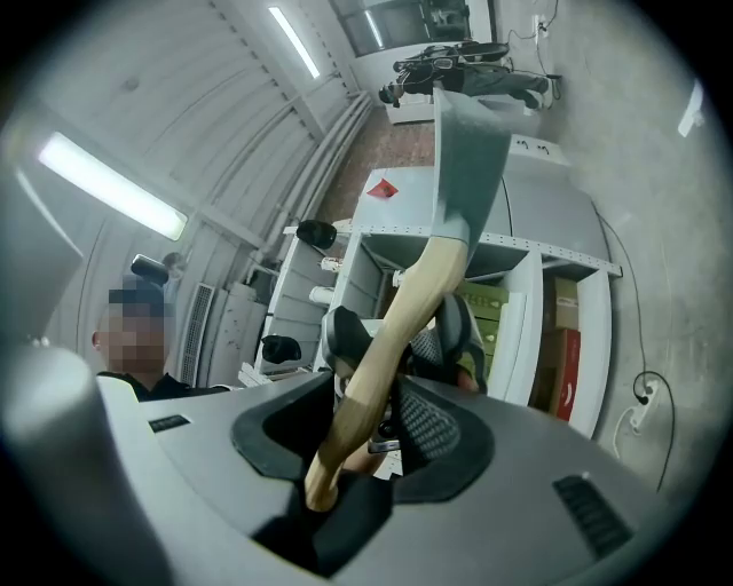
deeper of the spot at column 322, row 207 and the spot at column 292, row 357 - The spot at column 322, row 207.
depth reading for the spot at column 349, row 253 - 0.89 m.
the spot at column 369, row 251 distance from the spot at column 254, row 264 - 1.13 m.
